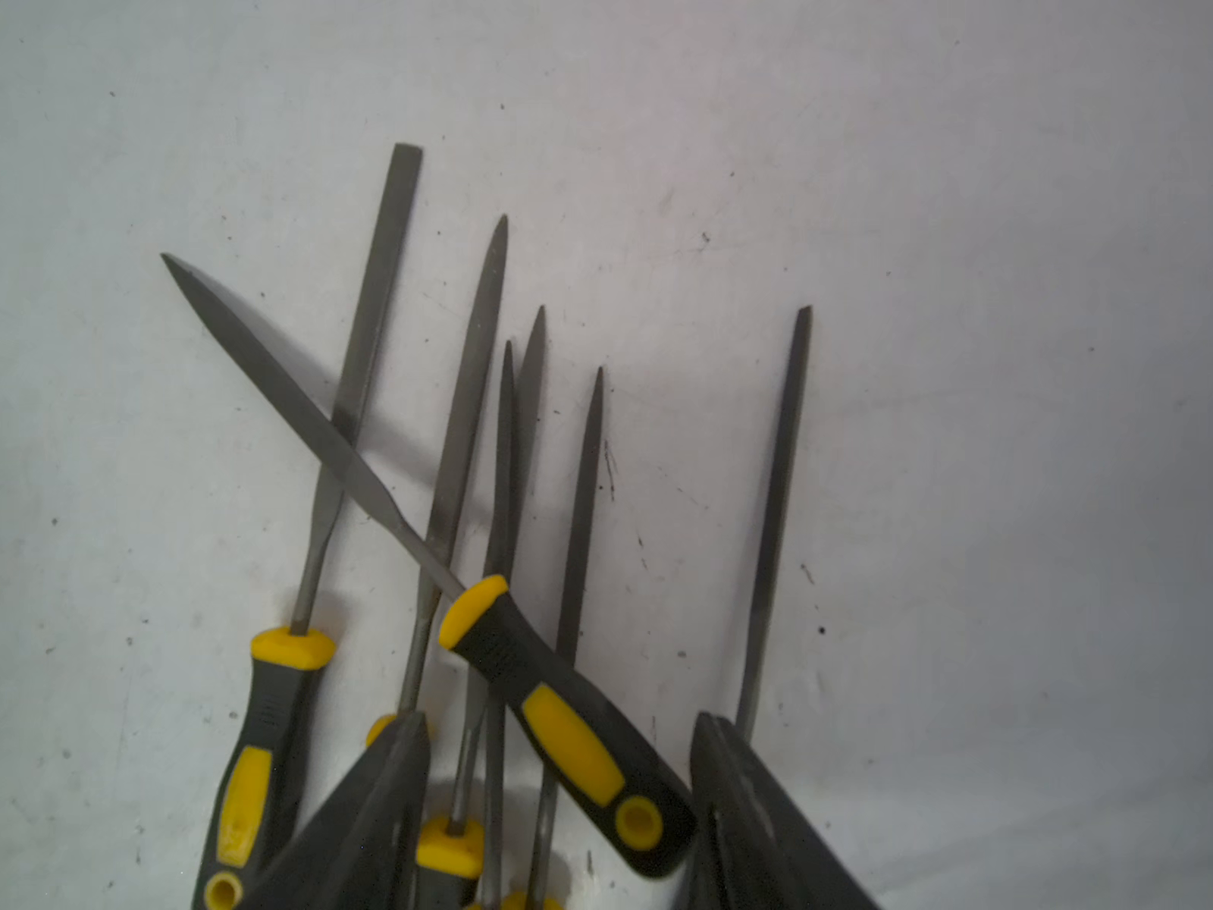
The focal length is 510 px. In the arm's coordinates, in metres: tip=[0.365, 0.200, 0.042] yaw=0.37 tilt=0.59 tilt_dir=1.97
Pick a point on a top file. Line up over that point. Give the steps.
Top file: pixel (523, 669)
Going straight down, the gripper lands at: (563, 745)
Gap right in the picture ≈ -0.007 m
Gap up in the picture ≈ 0.012 m
Picture right, in the arm's axes = (cos(yaw), sin(yaw)) = (cos(0.37), sin(0.37)) = (0.932, 0.362)
Picture up, in the arm's axes = (-sin(yaw), cos(yaw)) = (-0.362, 0.932)
Move = gap right × picture right + gap up × picture up = -0.007 × (0.932, 0.362) + 0.012 × (-0.362, 0.932) = (-0.011, 0.009) m
Target = tip + move = (0.365, 0.200) + (-0.011, 0.009) = (0.354, 0.209) m
Distance to move = √((-0.011)² + 0.009²) = 0.014 m
Lined up to begin with (within 0.02 m)? 0.014 < 0.02, so yes
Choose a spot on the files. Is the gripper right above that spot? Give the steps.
Files: pixel (582, 504)
Going straight down, the gripper lands at: (563, 745)
Gap right in the picture ≈ 0.004 m
Gap up in the picture ≈ 0.043 m
Picture right, in the arm's axes = (cos(yaw), sin(yaw)) = (cos(0.37), sin(0.37)) = (0.932, 0.362)
Picture up, in the arm's axes = (-sin(yaw), cos(yaw)) = (-0.362, 0.932)
Move = gap right × picture right + gap up × picture up = 0.004 × (0.932, 0.362) + 0.043 × (-0.362, 0.932) = (-0.012, 0.042) m
Target = tip + move = (0.365, 0.200) + (-0.012, 0.042) = (0.353, 0.242) m
Distance to move = √((-0.012)² + 0.042²) = 0.044 m
Lined up (within 0.02 m)? 0.044 ≥ 0.02, so no
